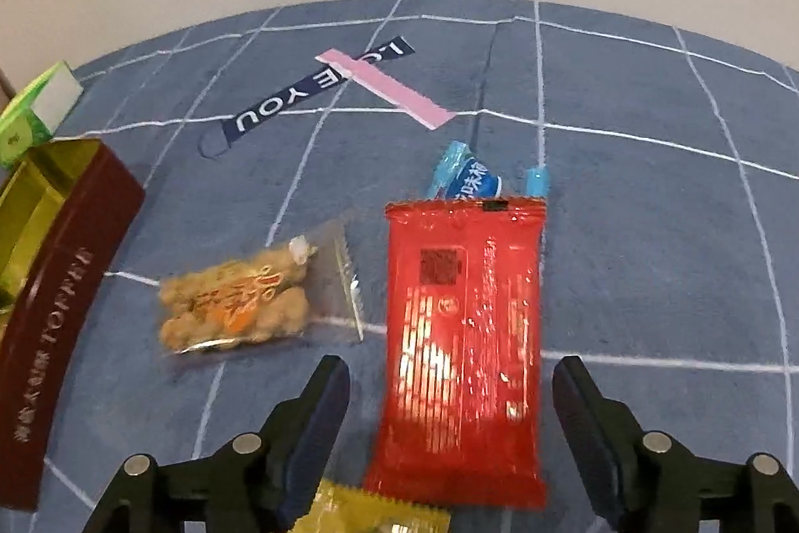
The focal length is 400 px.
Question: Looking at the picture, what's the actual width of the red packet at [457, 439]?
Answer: My estimate is 51 millimeters.

